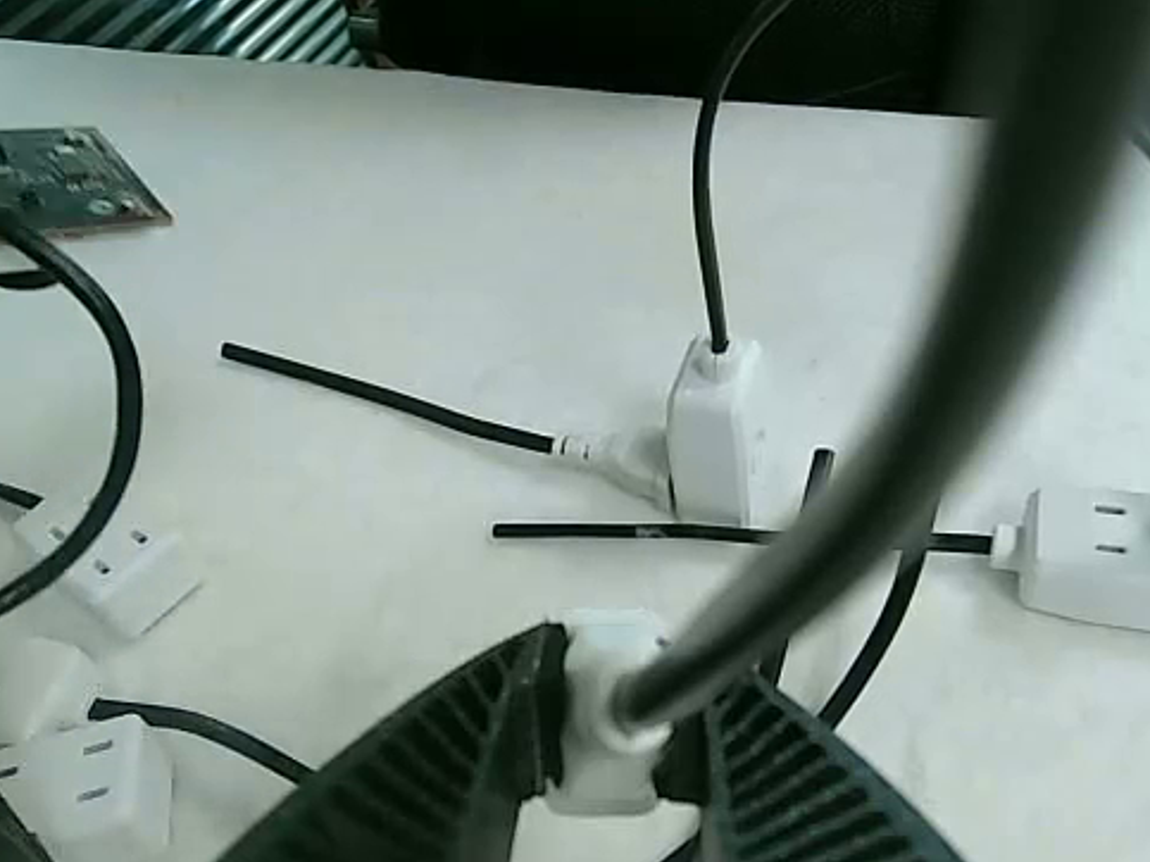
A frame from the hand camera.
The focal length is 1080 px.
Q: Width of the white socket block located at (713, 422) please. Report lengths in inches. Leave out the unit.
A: 0.9
